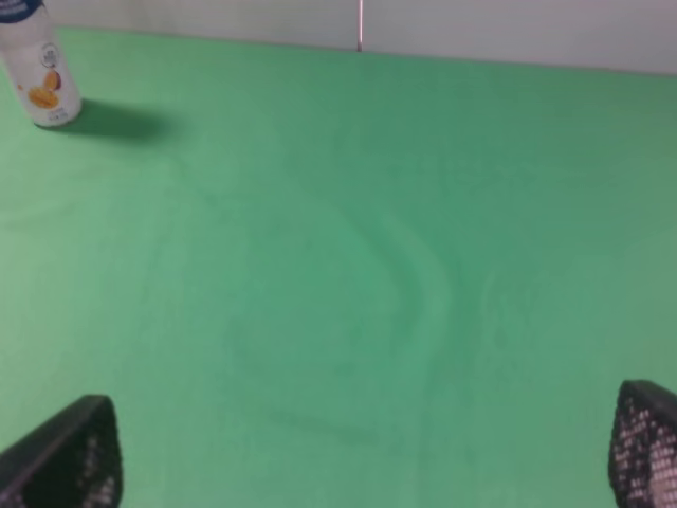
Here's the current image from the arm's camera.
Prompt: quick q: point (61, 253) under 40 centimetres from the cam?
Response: No.

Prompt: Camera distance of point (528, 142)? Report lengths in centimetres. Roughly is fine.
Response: 58 centimetres.

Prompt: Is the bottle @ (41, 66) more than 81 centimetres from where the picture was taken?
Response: No.

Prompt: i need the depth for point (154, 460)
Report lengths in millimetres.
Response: 377 millimetres.

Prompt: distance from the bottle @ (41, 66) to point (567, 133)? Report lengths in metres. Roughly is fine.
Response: 0.46 metres.

